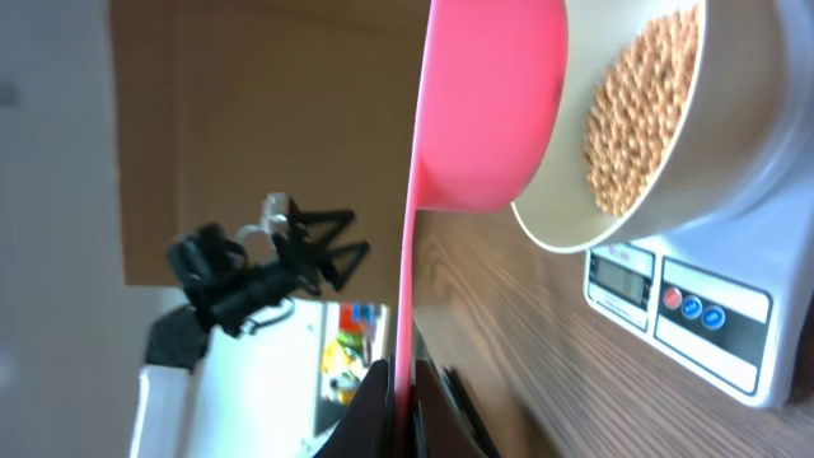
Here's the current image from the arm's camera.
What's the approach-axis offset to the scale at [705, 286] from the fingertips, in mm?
Approx. 121 millimeters
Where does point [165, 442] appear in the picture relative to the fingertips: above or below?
Below
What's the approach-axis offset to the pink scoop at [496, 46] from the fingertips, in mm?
Approx. 46 millimeters
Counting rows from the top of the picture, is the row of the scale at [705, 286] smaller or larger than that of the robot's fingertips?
Smaller
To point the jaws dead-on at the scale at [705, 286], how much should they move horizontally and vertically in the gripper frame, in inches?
Right: 6.5 inches, down: 2.0 inches
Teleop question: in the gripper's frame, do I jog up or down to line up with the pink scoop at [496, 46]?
Up
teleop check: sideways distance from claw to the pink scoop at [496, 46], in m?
Right: 0.025 meters
